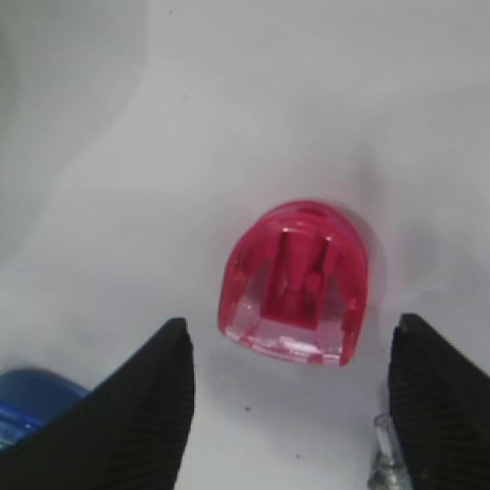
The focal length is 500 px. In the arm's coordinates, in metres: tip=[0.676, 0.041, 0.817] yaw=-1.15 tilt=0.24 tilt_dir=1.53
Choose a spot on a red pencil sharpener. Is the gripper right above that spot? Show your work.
Red pencil sharpener: at (294, 291)
Going straight down, the gripper lands at: (292, 318)
Error right in the picture: about 0.001 m
Error up in the picture: about 0.007 m
Picture right, in the arm's axes = (cos(yaw), sin(yaw)) = (cos(-1.15), sin(-1.15)) = (0.408, -0.913)
Picture up, in the arm's axes = (-sin(yaw), cos(yaw)) = (0.913, 0.408)
Move = error right * picture right + error up * picture up = 0.001 * (0.408, -0.913) + 0.007 * (0.913, 0.408) = (0.007, 0.002) m
Target = tip + move = (0.676, 0.041) + (0.007, 0.002) = (0.683, 0.043) m
Distance to move = sqrt(0.007^2 + 0.002^2) = 0.007 m
Lined up (within 0.02 m)? 0.007 < 0.02, so yes
